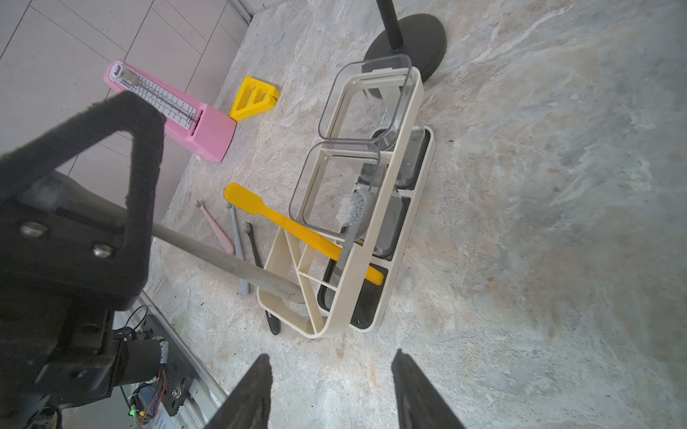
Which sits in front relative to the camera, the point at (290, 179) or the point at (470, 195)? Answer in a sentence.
Comparing the point at (290, 179) and the point at (470, 195), the smaller distance from the camera belongs to the point at (470, 195).

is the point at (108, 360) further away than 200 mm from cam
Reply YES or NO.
NO

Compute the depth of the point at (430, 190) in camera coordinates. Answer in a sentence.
The z-distance from the camera to the point at (430, 190) is 278 mm.

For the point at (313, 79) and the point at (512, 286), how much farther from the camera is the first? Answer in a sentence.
From the camera, the point at (313, 79) is more distant than the point at (512, 286) by 232 mm.

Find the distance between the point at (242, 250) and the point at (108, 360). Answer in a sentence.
The segment joining the point at (242, 250) and the point at (108, 360) has a length of 309 mm.

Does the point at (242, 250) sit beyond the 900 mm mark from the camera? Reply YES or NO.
NO

